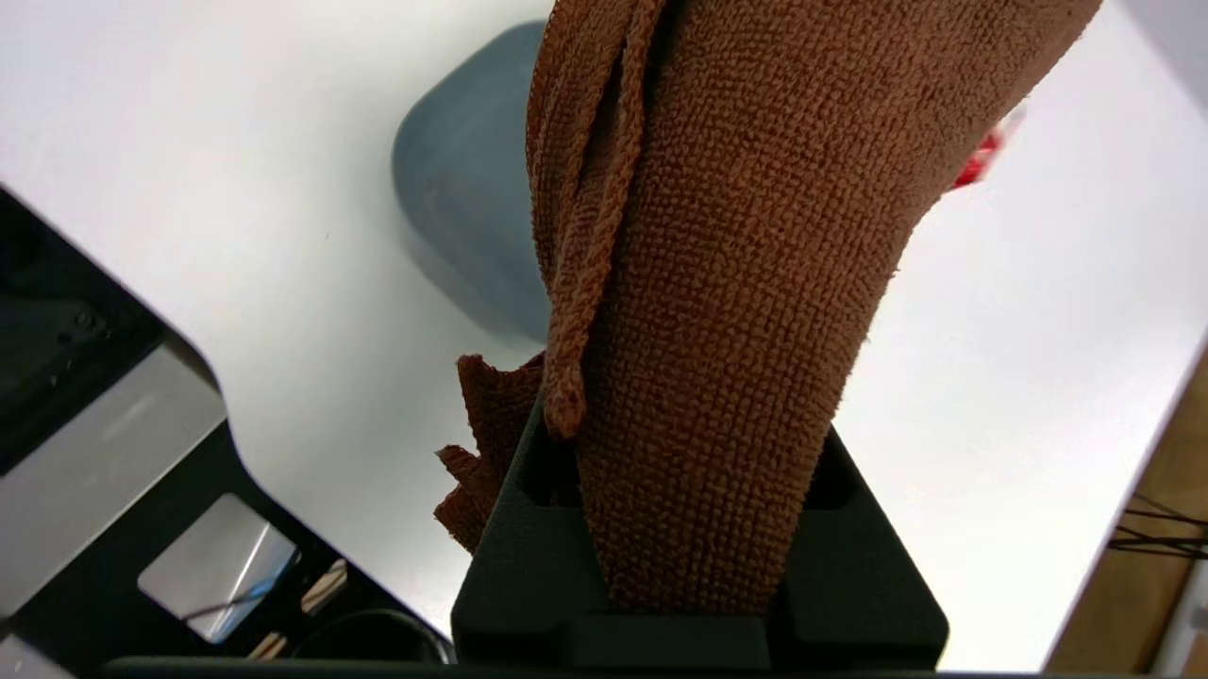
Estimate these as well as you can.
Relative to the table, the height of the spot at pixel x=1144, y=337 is 0.0 cm.
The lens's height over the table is 27.9 cm.
